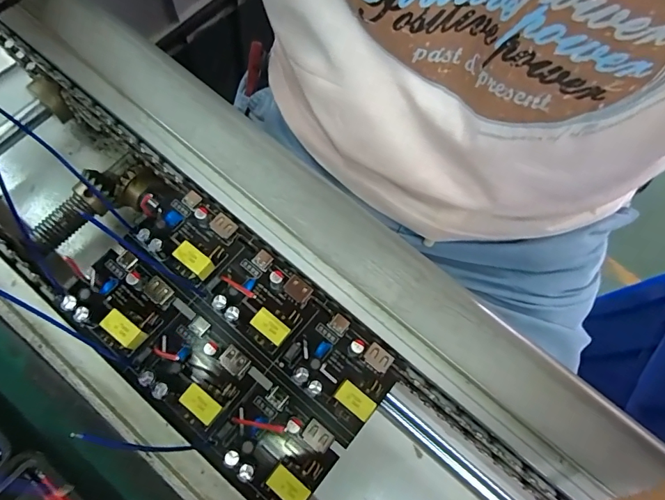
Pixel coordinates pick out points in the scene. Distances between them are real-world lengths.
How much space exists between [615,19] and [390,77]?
0.377 ft

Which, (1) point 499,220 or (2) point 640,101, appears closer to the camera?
(2) point 640,101

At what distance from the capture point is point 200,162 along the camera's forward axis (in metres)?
0.230

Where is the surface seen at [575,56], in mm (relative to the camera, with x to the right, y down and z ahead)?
(100, -79, 182)

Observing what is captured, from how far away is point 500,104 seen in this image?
21.9 centimetres

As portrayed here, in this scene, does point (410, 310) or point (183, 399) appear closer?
point (183, 399)

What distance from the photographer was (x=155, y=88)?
0.236 m

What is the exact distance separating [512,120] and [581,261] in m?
0.218

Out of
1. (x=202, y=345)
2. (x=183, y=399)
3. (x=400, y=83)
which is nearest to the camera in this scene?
(x=183, y=399)

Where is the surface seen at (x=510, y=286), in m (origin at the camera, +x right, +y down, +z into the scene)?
(0.160, 0.033, 0.390)

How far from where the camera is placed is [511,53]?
7.91 inches

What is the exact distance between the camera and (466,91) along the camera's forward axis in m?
0.234

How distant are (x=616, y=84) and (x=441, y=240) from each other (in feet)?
0.599

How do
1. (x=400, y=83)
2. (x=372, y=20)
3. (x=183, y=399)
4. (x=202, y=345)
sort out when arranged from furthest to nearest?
(x=400, y=83)
(x=372, y=20)
(x=202, y=345)
(x=183, y=399)

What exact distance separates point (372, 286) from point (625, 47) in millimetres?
139

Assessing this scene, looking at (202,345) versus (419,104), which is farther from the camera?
(419,104)

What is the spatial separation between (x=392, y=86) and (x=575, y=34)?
4.02 inches

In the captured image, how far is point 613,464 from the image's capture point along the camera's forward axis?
0.641 ft

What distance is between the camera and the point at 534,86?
0.660 feet

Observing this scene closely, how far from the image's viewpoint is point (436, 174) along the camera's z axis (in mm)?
282

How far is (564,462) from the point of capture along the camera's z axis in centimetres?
19.8

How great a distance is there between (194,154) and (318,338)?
0.120 metres

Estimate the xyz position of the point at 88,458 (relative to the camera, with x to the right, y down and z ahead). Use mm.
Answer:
(-103, 88, 169)
